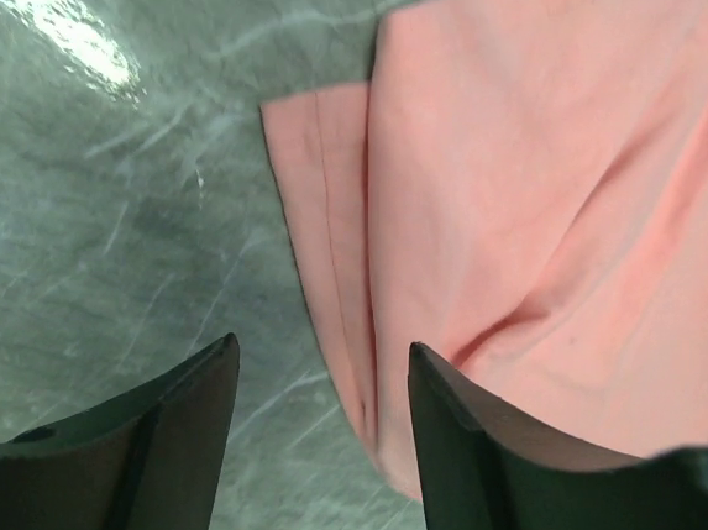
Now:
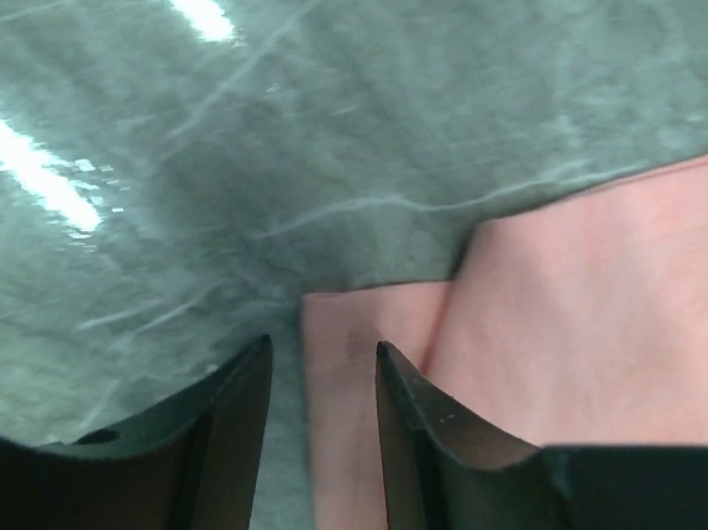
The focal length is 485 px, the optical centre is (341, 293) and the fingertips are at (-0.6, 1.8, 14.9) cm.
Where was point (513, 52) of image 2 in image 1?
out of view
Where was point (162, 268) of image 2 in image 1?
[144, 93]
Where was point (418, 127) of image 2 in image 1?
out of view
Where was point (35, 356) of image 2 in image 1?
[54, 187]
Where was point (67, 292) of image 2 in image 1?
[69, 122]
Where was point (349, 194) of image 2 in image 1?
[276, 13]
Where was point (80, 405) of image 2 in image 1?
[100, 231]
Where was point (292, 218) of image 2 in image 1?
[236, 38]
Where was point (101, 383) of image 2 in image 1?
[114, 207]
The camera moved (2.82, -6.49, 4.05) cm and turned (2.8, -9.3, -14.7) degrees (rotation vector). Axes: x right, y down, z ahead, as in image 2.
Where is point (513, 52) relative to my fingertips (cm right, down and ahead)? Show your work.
Match in image 1: out of view, so can't triangulate
Depth ≈ 13.7 cm
Right of the camera = (x − centre x) × depth / focal length = (513 − 341) × 13.7 / 485 = 4.9 cm
Down from the camera = (y − centre y) × depth / focal length = (52 − 293) × 13.7 / 485 = -6.8 cm
From the fingertips = (right, down, depth) − fingertips = (4.9, -6.8, 13.7) − (-0.6, 1.8, 14.9) = (5.5, -8.6, -1.2) cm
Between the fingers? no
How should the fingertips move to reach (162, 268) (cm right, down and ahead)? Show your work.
Match in image 1: (144, 93)
Lens distortion: small
Corrected for the turn = (144, 93) rotated by (-2.8, 9.3, 14.7) degrees = (283, 97)
Disparity in y = 97 − 268 = -171 px
Pixels from centre = 97 − 293 = -196 px
Depth = (focal length × move down − pixels from centre × move ahead) / disparity = (485 × (-6.49) − (-196) × 4.05) / (-171) = (-3147.65 − (-793.8)) / (-171) = -2353.85 / (-171) = 13.8 cm
Right of the camera = (x − centre x) × depth / focal length = (162 − 341) × 13.8 / 485 = -5.1 cm
Down from the camera = (y − centre y) × depth / focal length = (268 − 293) × 13.8 / 485 = -0.7 cm
From the fingertips = (right, down, depth) − fingertips = (-5.1, -0.7, 13.8) − (-0.6, 1.8, 14.9) = (-4.5, -2.5, -1.1) cm
Between the fingers? no
